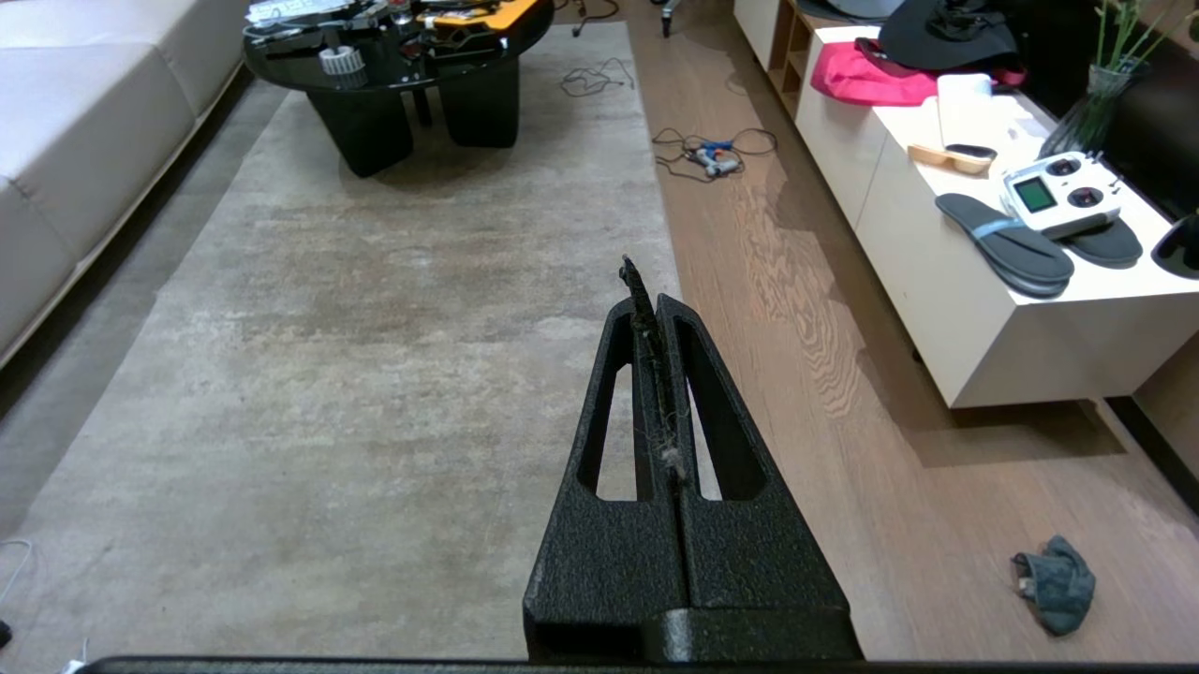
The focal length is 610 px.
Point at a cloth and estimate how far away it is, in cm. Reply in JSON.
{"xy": [1056, 583], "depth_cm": 102.8}
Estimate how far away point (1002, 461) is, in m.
1.25
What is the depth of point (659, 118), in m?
2.22
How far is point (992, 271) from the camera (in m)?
1.04
